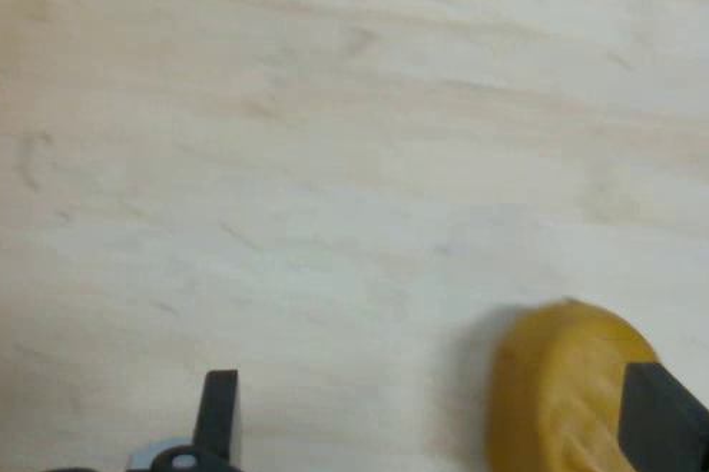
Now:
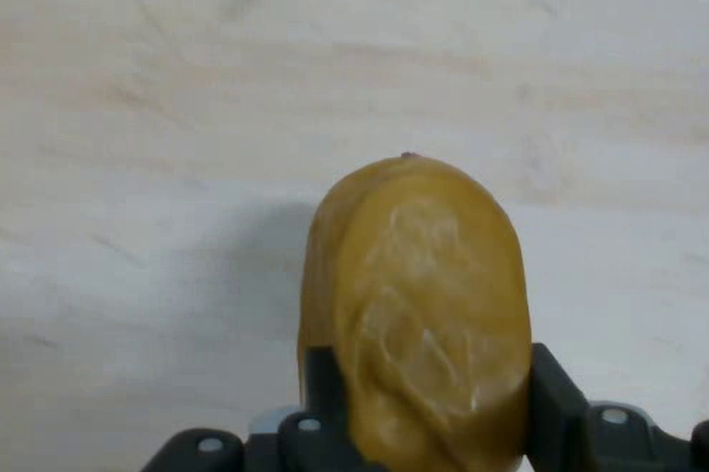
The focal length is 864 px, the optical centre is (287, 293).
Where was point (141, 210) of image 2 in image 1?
[261, 206]
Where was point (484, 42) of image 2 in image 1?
[566, 86]
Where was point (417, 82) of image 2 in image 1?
[507, 115]
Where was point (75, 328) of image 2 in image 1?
[198, 302]
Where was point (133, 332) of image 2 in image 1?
[248, 309]
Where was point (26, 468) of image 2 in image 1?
[148, 419]
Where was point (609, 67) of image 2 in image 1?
[672, 116]
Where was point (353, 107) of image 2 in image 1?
[450, 132]
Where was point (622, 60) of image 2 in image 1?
[684, 111]
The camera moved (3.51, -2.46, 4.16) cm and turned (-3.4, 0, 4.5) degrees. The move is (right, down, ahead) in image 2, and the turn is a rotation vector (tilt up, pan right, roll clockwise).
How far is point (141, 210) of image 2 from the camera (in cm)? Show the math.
Match in image 1: (261, 206)
Lens distortion: small
Without the rotation = (261, 206) rotated by (3.4, 0, -4.5) degrees = (252, 156)
Parallax in x = 252 - 141 = 111 px
Pixels from centre = 252 - 287 = -35 px
Depth = (focal length × move right - pixels from centre × move ahead) / parallax = (864 × 3.51 - (-35) × 4.16) / 111 = (3032.64 - (-145.6)) / 111 = 3178.24 / 111 = 28.6 cm
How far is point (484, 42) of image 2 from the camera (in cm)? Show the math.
Match in image 1: (566, 86)
Lens distortion: small
Without the rotation = (566, 86) rotated by (3.4, 0, -4.5) degrees = (551, 9)
Parallax in x = 551 - 484 = 67 px
Pixels from centre = 551 - 287 = 264 px
Depth = (focal length × move right - pixels from centre × move ahead) / parallax = (864 × 3.51 - 264 × 4.16) / 67 = (3032.64 - 1098.24) / 67 = 1934.4 / 67 = 28.9 cm
